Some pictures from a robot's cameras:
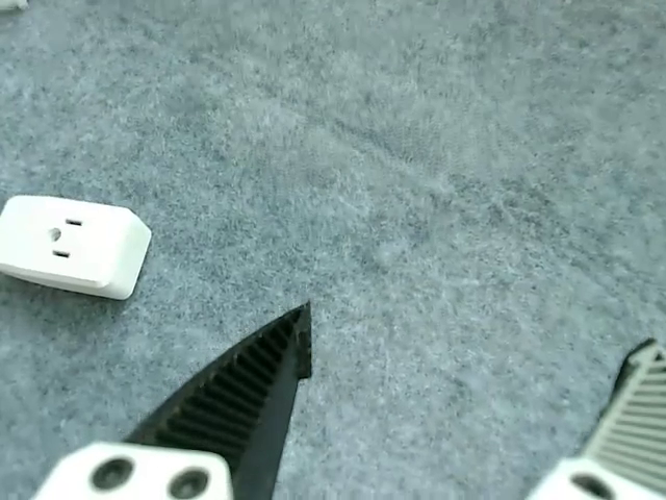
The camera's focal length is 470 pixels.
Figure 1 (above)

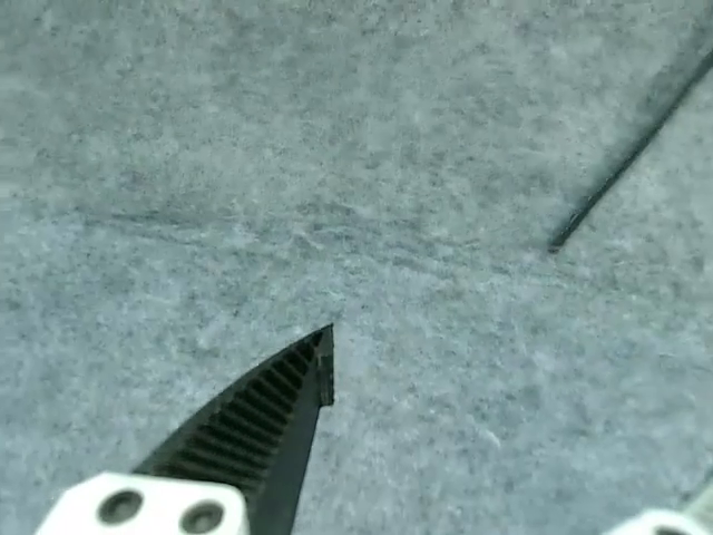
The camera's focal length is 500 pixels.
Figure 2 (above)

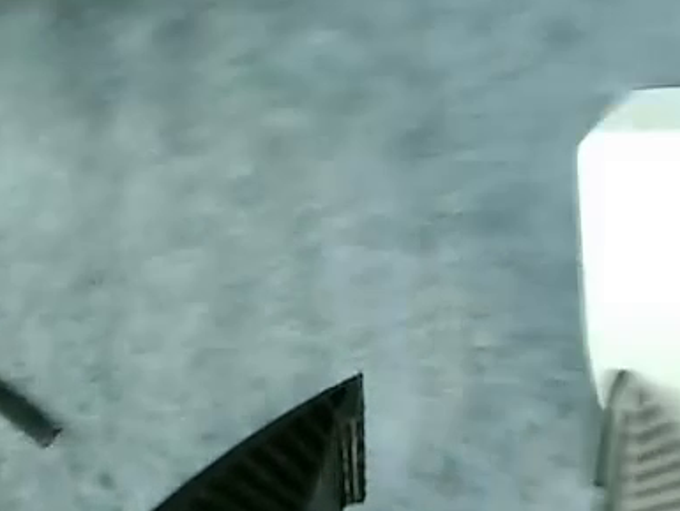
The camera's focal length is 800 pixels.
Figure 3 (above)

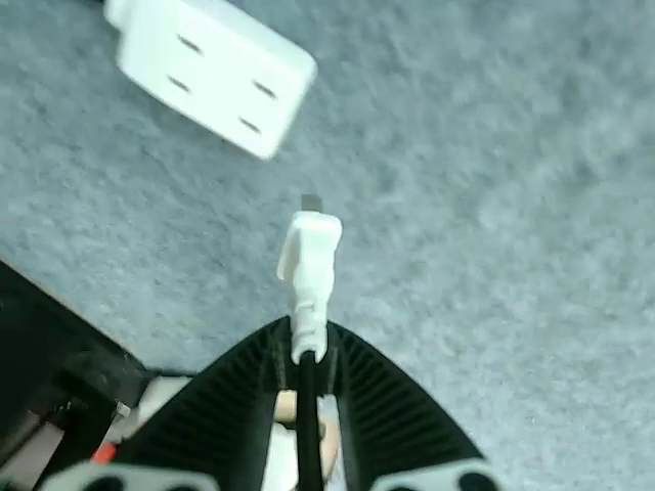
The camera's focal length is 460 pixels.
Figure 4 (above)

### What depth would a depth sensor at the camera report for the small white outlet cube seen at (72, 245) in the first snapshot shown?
15.9 cm

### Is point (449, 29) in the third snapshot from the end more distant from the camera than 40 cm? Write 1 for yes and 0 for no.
0

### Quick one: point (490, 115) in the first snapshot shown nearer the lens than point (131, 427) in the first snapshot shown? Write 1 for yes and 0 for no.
0

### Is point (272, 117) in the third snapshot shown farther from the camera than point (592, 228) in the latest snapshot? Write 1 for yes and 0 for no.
0

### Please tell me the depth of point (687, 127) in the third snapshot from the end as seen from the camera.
17.3 cm

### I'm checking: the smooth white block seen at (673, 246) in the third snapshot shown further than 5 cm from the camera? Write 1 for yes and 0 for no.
1

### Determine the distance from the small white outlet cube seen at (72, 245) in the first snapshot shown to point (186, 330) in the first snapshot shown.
4.8 cm

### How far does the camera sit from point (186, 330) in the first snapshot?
17.0 cm

